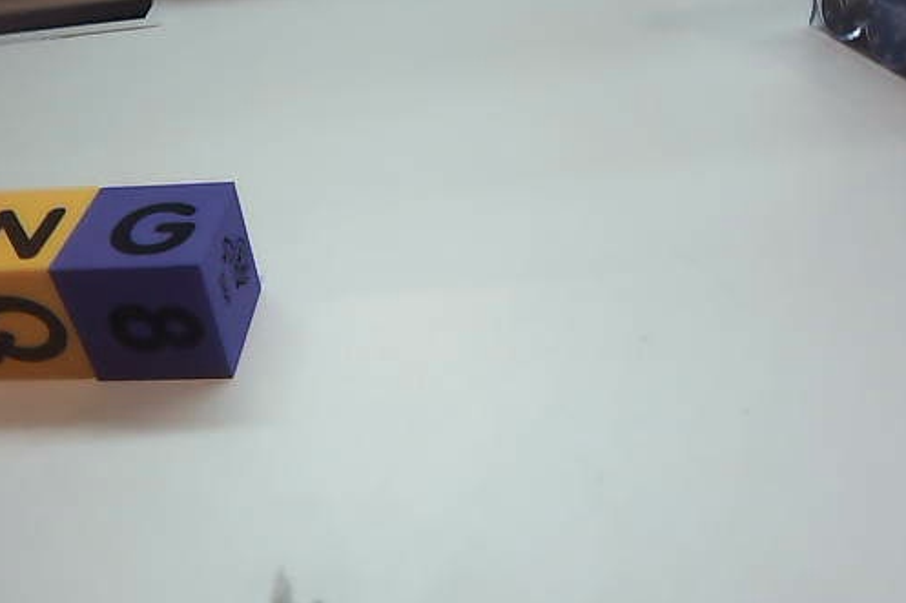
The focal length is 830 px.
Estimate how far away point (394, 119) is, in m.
0.439
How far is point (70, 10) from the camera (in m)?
0.632
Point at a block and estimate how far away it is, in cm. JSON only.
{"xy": [157, 281], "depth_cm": 27.1}
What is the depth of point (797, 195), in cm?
34.8
